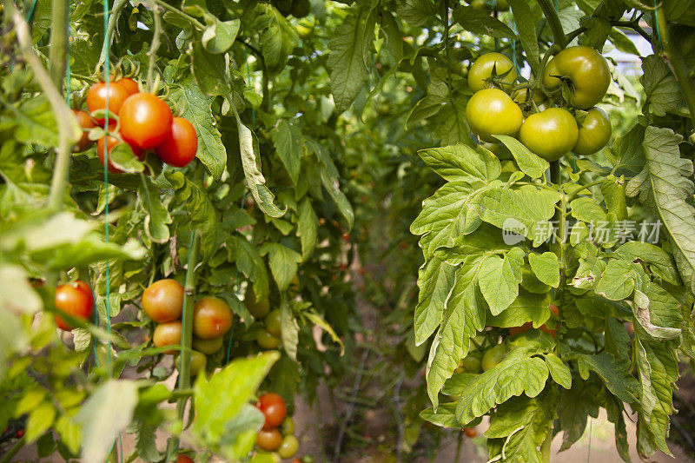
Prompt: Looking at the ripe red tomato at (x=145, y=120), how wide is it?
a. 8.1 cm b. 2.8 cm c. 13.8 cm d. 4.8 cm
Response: d. 4.8 cm

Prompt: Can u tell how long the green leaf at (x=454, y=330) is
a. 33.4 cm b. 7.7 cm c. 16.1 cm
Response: c. 16.1 cm

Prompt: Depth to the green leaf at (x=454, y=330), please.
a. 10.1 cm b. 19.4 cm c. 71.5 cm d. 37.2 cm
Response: c. 71.5 cm

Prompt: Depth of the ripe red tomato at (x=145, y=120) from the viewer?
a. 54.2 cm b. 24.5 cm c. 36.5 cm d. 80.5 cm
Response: a. 54.2 cm

